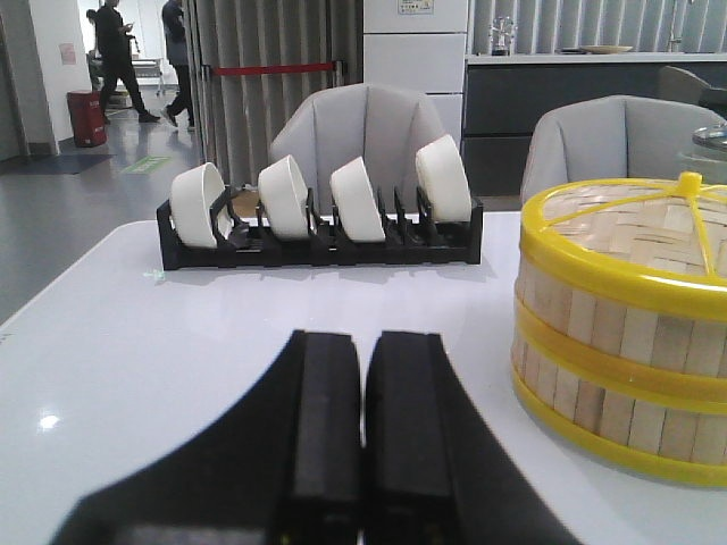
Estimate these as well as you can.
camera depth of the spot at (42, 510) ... 34.2 cm.
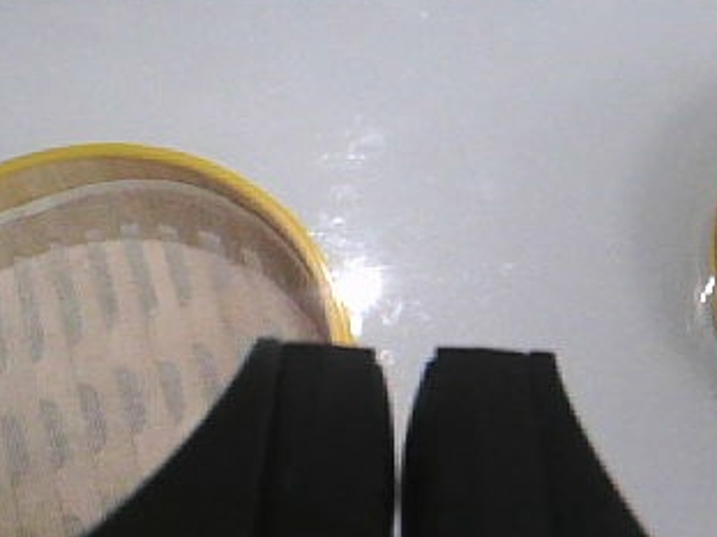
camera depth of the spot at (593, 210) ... 51.8 cm.
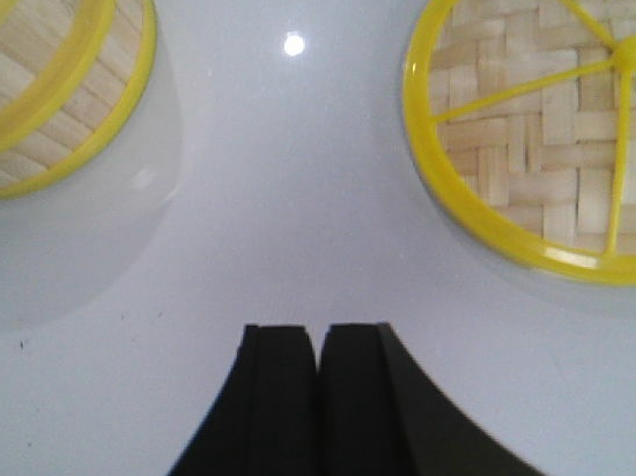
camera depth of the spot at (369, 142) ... 34.4 cm.
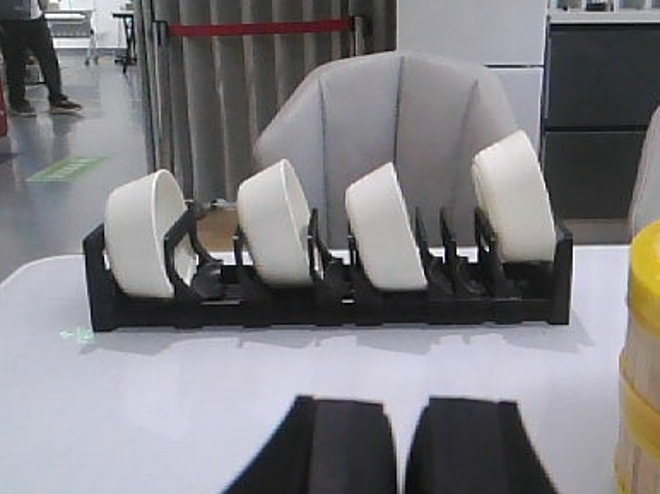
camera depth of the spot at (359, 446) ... 10.1 cm.
